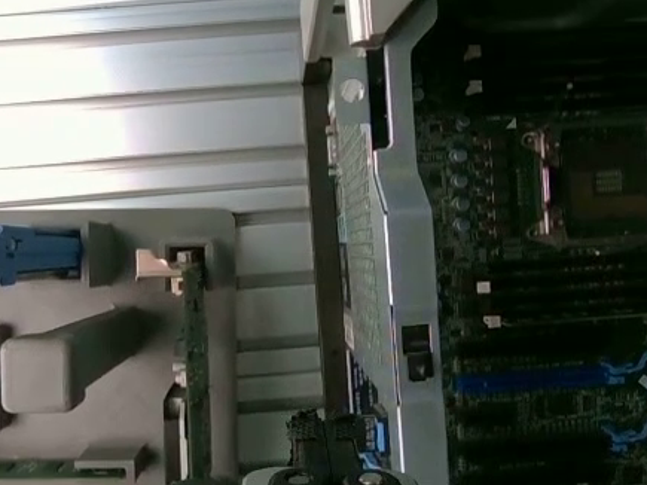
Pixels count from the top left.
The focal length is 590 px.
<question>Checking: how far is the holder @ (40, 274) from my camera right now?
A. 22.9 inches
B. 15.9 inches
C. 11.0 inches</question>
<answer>C</answer>
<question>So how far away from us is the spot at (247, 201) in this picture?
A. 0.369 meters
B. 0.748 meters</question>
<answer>A</answer>
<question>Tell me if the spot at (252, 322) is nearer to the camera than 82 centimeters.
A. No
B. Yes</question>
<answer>B</answer>
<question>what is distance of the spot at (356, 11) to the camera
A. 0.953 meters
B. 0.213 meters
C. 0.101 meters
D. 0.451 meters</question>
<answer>B</answer>
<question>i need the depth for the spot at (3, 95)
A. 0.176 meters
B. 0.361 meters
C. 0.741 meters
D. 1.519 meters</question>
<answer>B</answer>
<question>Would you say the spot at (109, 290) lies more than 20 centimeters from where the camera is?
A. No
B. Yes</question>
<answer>B</answer>
